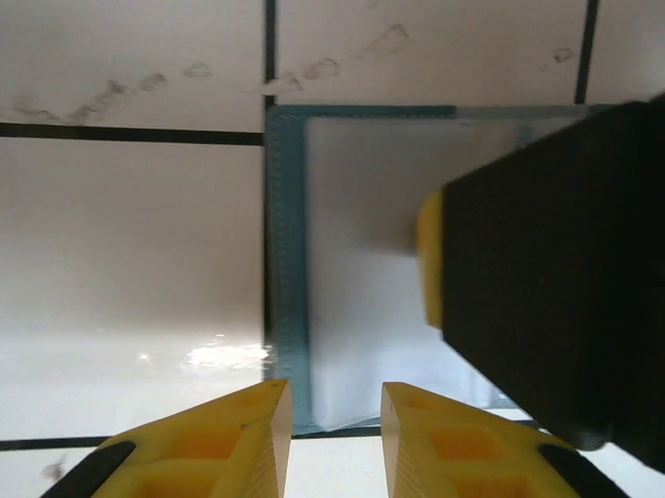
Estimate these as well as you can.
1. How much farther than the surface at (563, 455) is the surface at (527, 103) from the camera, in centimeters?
Approximately 7.0 cm.
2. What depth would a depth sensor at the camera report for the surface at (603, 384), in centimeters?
Close to 6.7 cm.
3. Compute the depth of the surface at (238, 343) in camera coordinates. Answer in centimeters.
The surface at (238, 343) sits about 13.5 cm away.
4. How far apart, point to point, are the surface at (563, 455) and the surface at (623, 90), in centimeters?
That's roughly 12.7 cm.
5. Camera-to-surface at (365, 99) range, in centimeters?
12.5 cm.
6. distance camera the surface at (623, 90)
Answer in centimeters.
The surface at (623, 90) sits about 13.3 cm away.
